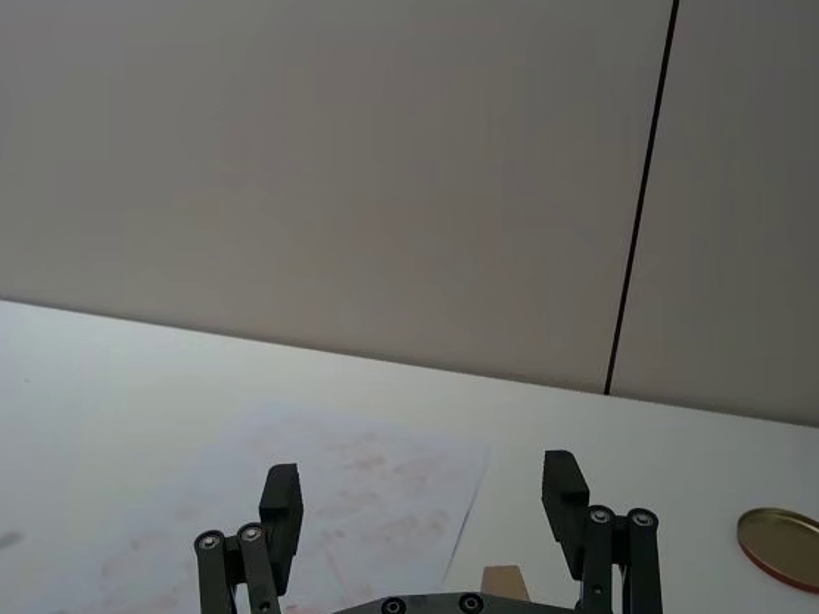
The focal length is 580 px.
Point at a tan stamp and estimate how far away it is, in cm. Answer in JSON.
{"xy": [505, 579], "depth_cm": 28.7}
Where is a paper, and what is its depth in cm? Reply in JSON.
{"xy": [363, 458], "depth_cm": 43.7}
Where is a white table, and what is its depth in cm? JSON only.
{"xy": [71, 385], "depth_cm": 52.1}
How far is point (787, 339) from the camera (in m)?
0.472
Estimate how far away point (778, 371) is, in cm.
48.5
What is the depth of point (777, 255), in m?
0.448
